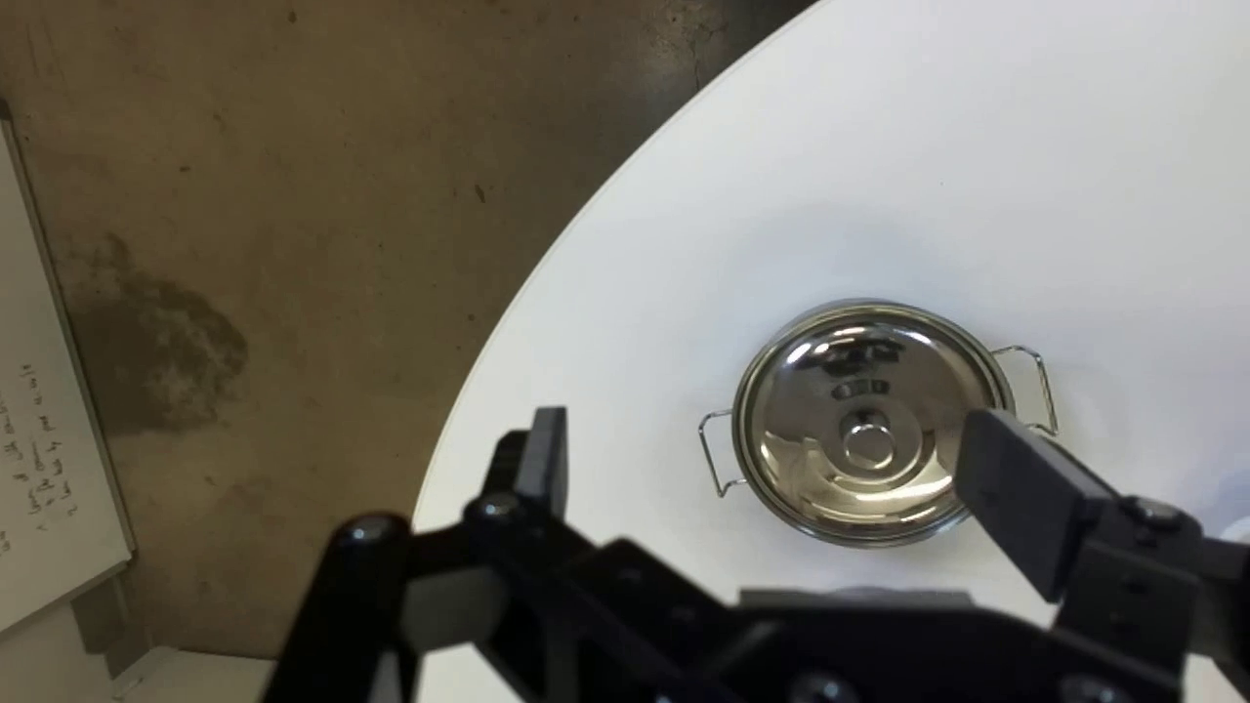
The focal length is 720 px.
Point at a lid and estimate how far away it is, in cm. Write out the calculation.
Pixel: (865, 384)
Edge pixels: (813, 534), (917, 309)
Apparent size = sqrt((917 - 813)^2 + (534 - 309)^2) = 248 px
Physical size: about 10.0 cm
Distance = focal length * physical size / apparent size = 720 * 10.0 / 248 = 29.0 cm
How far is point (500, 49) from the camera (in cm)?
116.3
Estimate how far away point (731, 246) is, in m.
0.308
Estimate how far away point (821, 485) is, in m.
0.289
